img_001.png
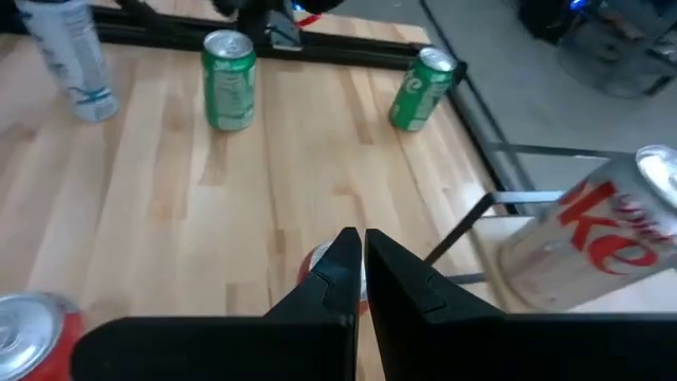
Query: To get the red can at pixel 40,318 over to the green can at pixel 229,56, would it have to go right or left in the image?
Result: Right.
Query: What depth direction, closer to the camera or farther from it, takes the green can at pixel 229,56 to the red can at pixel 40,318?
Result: Closer.
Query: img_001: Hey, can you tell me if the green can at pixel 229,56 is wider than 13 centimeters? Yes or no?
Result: No.
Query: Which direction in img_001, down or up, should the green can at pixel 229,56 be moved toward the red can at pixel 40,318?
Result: Down.
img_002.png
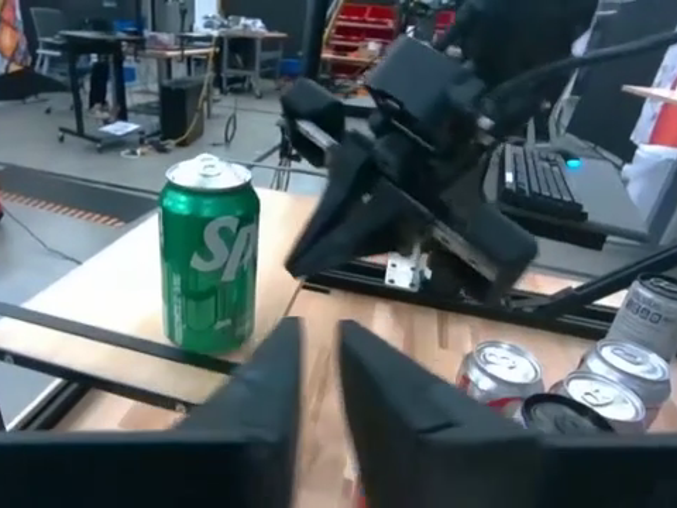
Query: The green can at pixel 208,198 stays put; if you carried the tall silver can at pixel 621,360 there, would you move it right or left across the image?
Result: Left.
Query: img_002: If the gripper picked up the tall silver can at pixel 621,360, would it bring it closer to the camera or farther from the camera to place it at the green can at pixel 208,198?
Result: Closer.
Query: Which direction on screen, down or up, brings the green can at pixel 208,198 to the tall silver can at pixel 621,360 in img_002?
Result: Down.
